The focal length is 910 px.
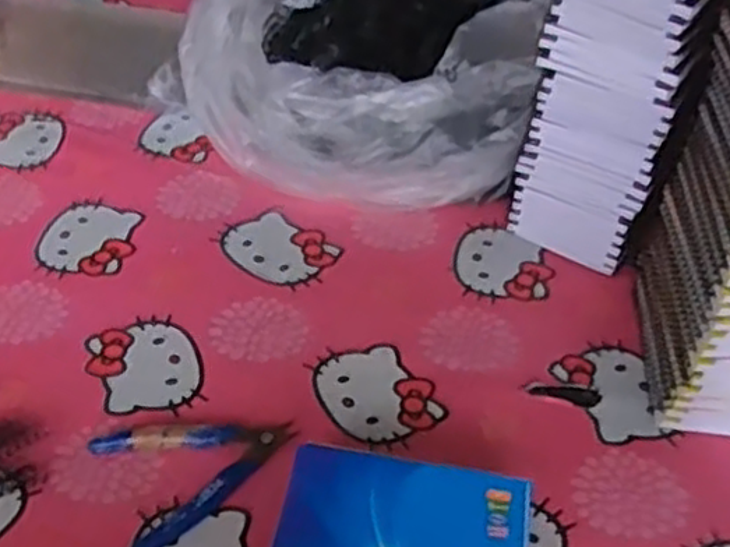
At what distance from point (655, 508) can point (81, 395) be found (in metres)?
0.369

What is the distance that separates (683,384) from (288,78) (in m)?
0.390

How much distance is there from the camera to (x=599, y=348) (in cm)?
64.6

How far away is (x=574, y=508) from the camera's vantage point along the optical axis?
54.6cm

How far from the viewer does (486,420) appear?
589 millimetres

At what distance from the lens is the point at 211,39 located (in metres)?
0.785

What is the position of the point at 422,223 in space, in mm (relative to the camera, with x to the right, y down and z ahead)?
(46, -39, 736)

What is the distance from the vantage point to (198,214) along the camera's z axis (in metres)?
0.732

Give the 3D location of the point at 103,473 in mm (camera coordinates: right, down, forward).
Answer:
(-160, 122, 544)

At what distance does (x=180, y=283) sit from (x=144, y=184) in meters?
0.125

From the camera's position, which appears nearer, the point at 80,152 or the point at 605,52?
the point at 605,52

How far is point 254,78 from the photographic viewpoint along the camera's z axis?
75.5cm

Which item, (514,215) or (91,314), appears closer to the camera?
(91,314)

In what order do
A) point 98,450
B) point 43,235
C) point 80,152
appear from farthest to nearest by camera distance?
1. point 80,152
2. point 43,235
3. point 98,450

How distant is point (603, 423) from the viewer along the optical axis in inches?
23.42

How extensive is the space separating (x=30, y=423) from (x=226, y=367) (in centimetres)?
13.2

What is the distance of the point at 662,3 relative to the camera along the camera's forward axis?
552 mm

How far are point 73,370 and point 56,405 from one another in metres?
0.032

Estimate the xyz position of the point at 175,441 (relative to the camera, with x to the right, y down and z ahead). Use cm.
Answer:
(-11.8, 10.5, 55.6)

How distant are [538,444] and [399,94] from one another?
0.293 metres

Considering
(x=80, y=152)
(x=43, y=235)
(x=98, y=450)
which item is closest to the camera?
(x=98, y=450)

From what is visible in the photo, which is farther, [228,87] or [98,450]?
[228,87]

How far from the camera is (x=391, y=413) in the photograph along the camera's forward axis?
594mm
